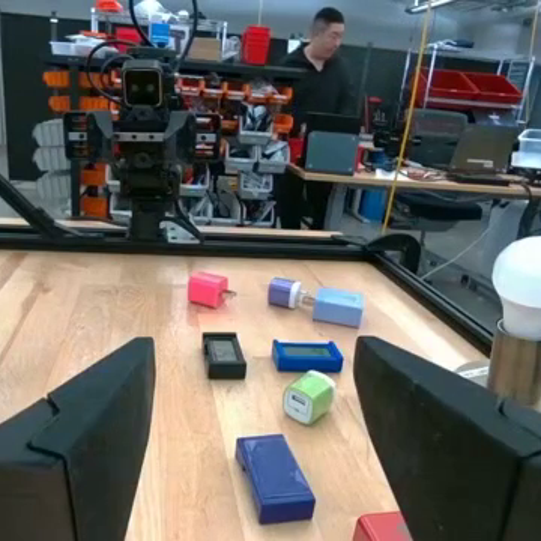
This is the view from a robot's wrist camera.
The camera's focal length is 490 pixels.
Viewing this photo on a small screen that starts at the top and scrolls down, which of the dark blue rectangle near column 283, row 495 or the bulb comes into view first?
the bulb

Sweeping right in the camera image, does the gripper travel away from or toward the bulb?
toward

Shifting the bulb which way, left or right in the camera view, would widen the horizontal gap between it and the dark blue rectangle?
right

